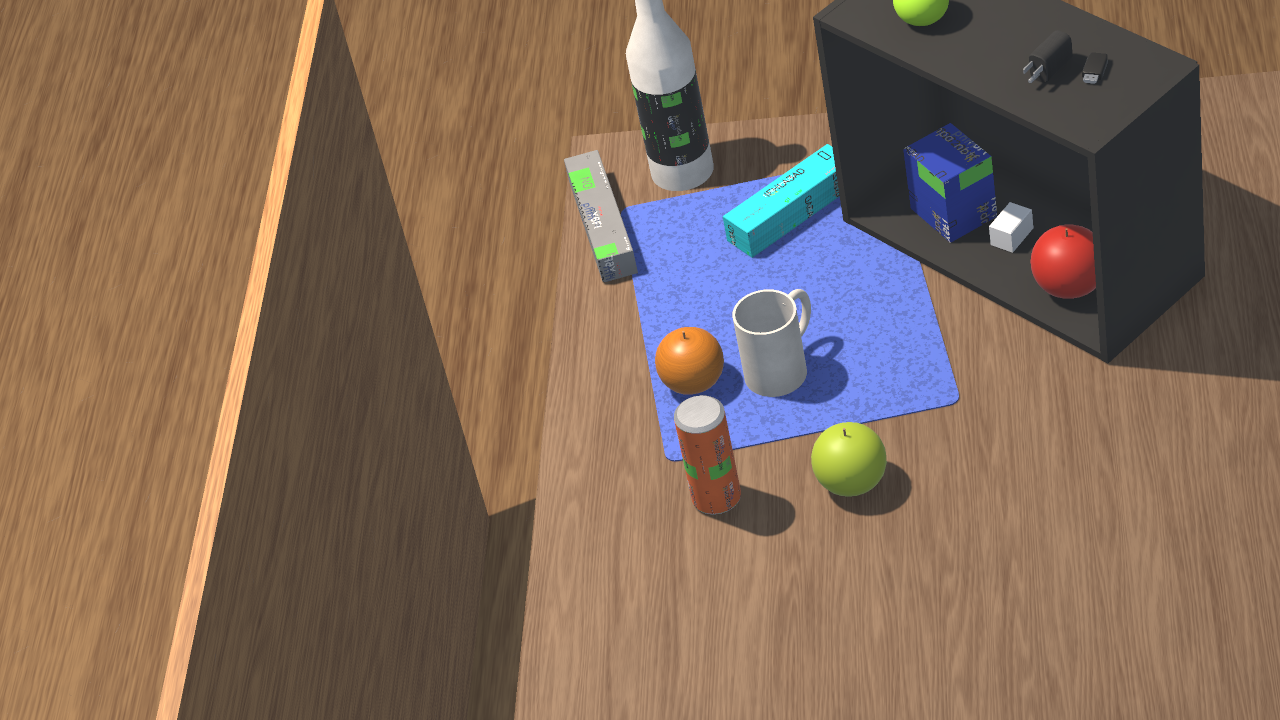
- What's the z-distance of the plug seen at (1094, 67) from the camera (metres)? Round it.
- 2.9m.
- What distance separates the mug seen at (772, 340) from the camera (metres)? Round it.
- 3.0m.
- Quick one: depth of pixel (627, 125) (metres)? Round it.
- 4.5m.
